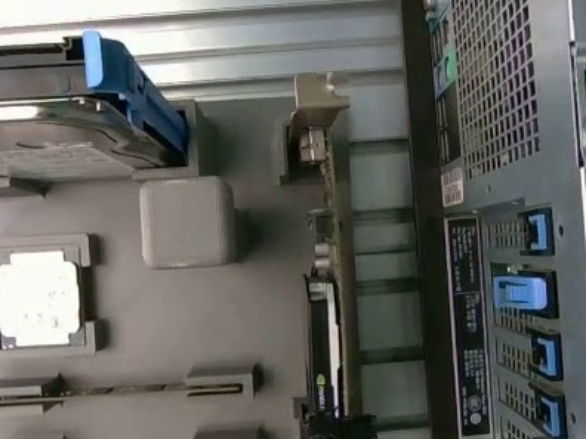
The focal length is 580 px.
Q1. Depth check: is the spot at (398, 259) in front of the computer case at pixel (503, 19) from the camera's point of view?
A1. no

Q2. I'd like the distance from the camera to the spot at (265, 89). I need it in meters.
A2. The depth is 0.338 m.

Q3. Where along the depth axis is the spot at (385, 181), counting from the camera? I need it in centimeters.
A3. Around 33.3 cm.

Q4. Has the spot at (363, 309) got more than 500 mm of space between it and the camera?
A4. no

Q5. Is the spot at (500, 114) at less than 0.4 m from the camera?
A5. yes

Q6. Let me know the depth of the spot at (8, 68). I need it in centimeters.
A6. Close to 18.2 cm.

